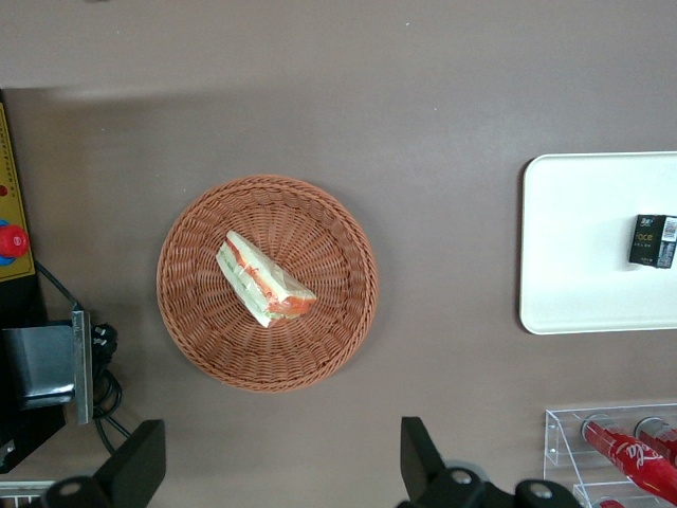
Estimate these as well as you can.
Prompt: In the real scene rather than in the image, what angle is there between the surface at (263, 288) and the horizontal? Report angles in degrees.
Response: 40 degrees

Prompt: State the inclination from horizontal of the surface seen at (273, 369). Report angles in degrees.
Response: 51 degrees

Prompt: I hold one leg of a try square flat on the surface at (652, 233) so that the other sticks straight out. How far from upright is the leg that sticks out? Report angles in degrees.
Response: 86 degrees

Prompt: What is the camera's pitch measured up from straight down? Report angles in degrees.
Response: 7 degrees

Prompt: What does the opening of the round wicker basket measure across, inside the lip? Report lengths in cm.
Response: 27.2 centimetres

